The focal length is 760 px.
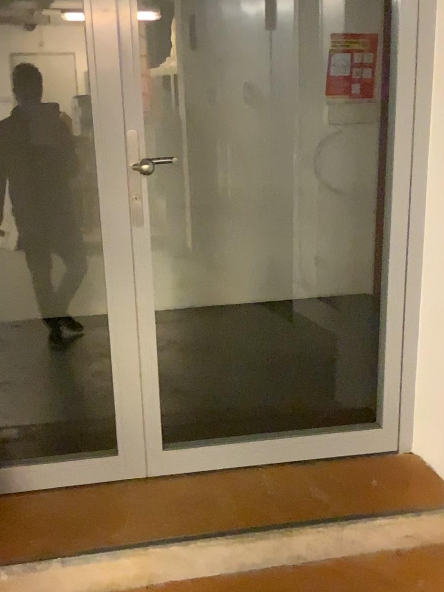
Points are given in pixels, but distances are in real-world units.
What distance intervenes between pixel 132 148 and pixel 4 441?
4.29ft

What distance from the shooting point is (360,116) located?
4687 mm

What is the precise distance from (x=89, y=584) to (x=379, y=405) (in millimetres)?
1179

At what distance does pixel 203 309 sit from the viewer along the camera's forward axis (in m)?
4.76

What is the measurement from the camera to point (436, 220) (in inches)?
93.5

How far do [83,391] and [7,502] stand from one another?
41.4 inches

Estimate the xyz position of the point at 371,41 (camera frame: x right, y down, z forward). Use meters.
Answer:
(0.88, -1.50, 4.60)

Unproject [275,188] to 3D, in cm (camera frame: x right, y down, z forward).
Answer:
(32, -65, 466)

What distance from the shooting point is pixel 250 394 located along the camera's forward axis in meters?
3.24

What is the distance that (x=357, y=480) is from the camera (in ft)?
8.24

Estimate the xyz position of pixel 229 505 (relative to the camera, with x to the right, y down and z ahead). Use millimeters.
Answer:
(23, 662, 2372)

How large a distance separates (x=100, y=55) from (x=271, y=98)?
2.48 meters

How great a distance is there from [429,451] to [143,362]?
3.26ft

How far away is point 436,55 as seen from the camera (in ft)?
7.58

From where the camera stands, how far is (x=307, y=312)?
15.9 ft

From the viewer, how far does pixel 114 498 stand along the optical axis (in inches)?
95.8

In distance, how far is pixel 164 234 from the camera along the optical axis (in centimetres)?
461
